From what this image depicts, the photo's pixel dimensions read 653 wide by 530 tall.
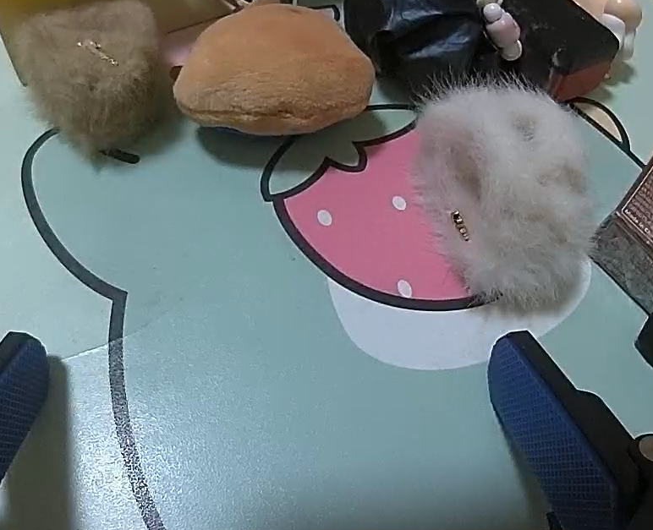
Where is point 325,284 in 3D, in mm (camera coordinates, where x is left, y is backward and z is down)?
(0, -128, 5)

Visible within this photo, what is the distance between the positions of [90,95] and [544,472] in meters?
0.14

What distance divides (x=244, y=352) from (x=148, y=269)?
33 mm

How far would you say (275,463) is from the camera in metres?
0.11

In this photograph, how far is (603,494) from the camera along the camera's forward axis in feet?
0.22

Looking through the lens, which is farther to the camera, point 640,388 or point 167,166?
point 167,166

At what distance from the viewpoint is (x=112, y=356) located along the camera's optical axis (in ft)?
0.37

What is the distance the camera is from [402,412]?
114 mm

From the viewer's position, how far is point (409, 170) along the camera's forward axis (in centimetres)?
14.9

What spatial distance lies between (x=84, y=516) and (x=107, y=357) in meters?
0.04

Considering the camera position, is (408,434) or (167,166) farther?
(167,166)

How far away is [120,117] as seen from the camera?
0.425ft

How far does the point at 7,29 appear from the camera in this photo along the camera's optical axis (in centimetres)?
13.3

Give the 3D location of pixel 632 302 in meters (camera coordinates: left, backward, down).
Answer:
(-0.088, -0.133, 0.014)

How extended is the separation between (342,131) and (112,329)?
0.289 ft

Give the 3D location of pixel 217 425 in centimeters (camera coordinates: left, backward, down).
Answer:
(2.3, -10.9, 3.6)

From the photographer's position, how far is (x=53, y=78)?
0.391 feet

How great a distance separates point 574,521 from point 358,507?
0.05 meters

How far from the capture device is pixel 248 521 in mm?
99

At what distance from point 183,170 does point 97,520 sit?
3.76 inches

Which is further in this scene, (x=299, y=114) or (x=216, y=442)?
(x=299, y=114)
